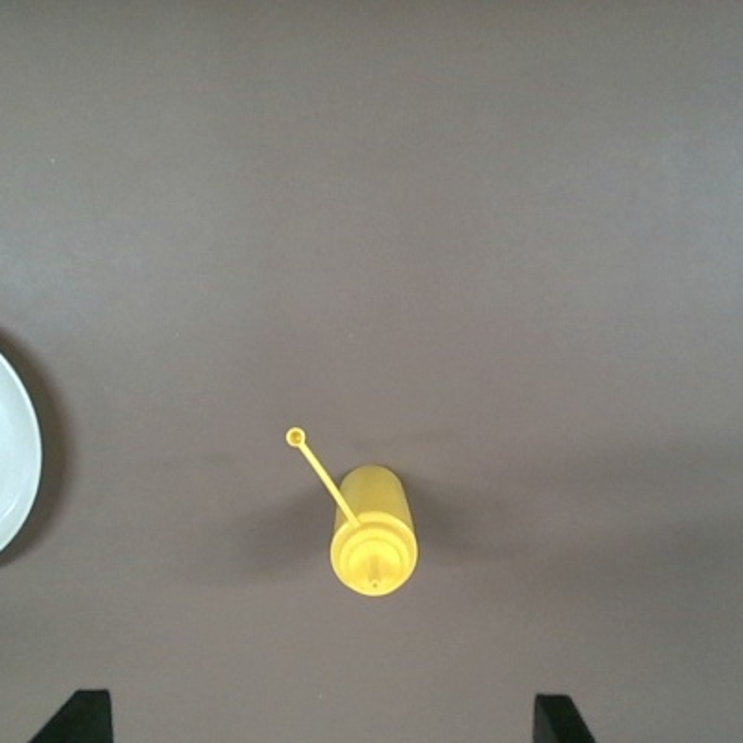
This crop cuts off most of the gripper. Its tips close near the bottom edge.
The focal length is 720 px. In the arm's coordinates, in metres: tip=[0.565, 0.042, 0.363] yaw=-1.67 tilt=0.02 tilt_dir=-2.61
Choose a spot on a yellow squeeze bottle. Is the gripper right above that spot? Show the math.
Yellow squeeze bottle: pixel (374, 547)
Spot straight below the gripper: (347, 500)
Error right in the picture ≈ 0.014 m
Error up in the picture ≈ -0.021 m
Picture right, in the arm's axes = (cos(yaw), sin(yaw)) = (cos(-1.67), sin(-1.67)) = (-0.099, -0.995)
Picture up, in the arm's axes = (-sin(yaw), cos(yaw)) = (0.995, -0.099)
Move = error right * picture right + error up * picture up = 0.014 * (-0.099, -0.995) + (-0.021) * (0.995, -0.099) = (-0.022, -0.012) m
Target = tip + move = (0.565, 0.042) + (-0.022, -0.012) = (0.543, 0.030) m
Length of the move = sqrt((-0.022)^2 + (-0.012)^2) = 0.025 m
Lined up (within 0.02 m)? 0.025 >= 0.02, so no
